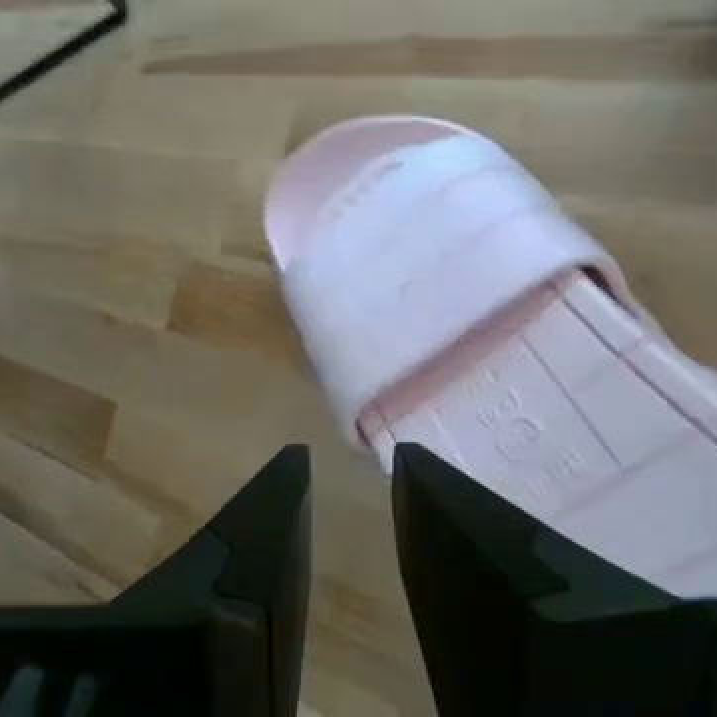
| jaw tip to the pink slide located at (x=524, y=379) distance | 0.10 m |
